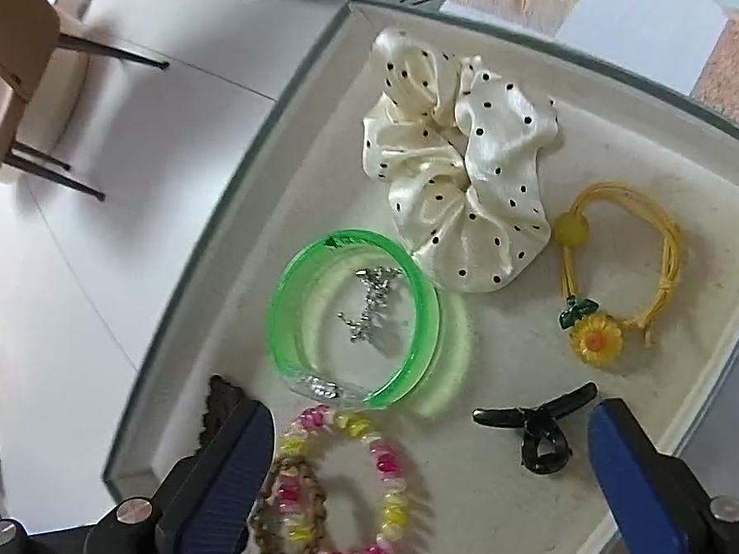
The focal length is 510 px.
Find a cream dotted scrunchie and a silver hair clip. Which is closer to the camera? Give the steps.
Cream dotted scrunchie: at (485, 135), depth ≈ 16.4 cm
Silver hair clip: at (376, 281), depth ≈ 21.1 cm
Comparison: 16.4 < 21.1
Answer: cream dotted scrunchie
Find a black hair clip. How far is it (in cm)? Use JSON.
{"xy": [546, 452], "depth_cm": 16.4}
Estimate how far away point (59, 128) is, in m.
1.559
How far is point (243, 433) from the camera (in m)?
0.095
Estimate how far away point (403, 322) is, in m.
0.205
